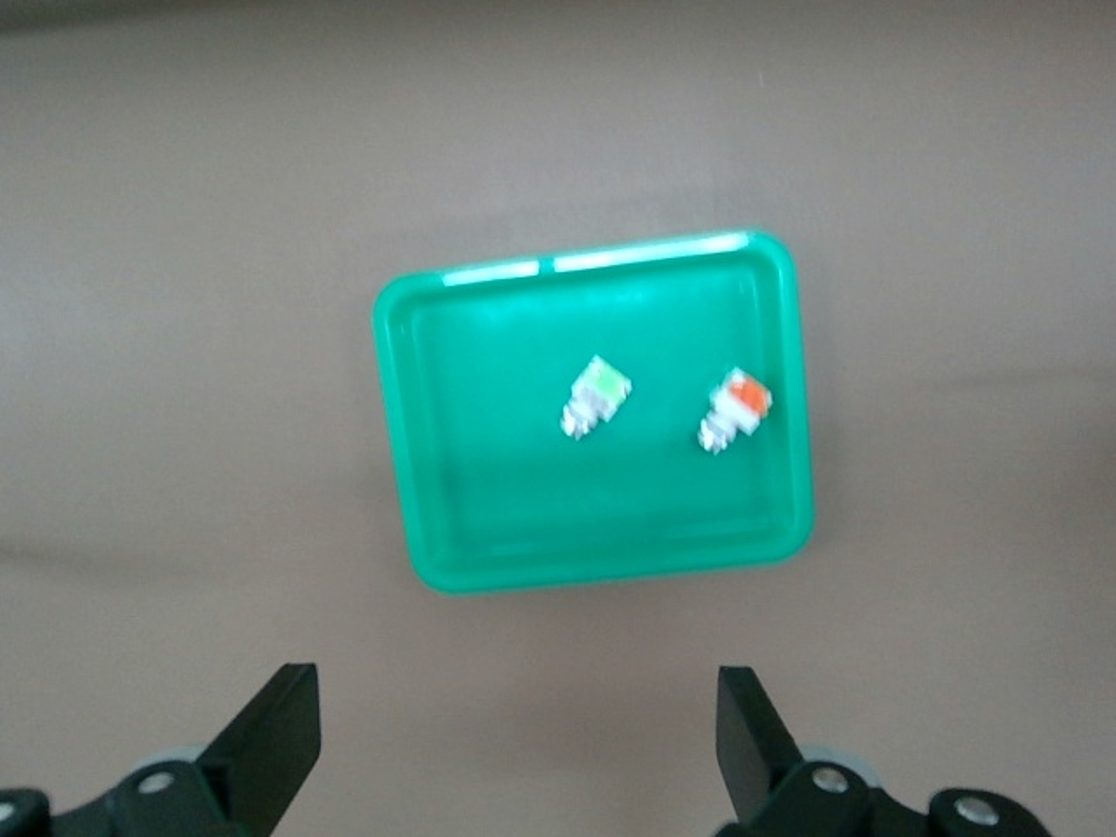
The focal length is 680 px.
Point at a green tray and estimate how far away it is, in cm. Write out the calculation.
Pixel: (471, 457)
Edge pixels: (390, 436), (806, 391)
Size in the image = √((806 − 390)² + (436 − 391)²) = 418 px
True size ≈ 33.6 cm
Distance = focal length × true size ÷ size in the image = 680 × 33.6 ÷ 418 = 54.7 cm
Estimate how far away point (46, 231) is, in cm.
57.3
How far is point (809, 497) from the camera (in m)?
0.55
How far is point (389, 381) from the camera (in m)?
0.55
